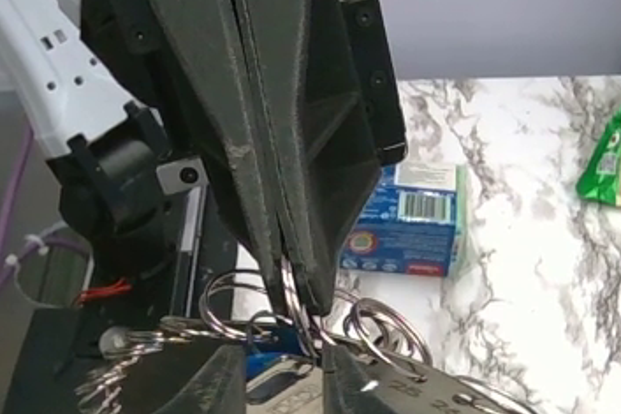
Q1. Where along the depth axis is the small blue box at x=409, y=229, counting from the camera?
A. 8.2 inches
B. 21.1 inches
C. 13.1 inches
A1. B

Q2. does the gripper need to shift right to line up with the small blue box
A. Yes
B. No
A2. A

